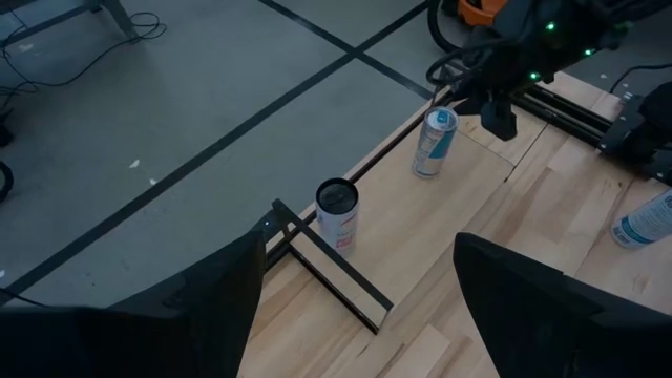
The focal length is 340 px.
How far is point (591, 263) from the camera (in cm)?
59.1
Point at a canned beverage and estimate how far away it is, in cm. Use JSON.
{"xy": [442, 120], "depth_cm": 53.2}
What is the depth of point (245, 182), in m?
1.692
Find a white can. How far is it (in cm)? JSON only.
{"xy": [643, 227], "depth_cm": 55.4}
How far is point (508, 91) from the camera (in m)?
0.460
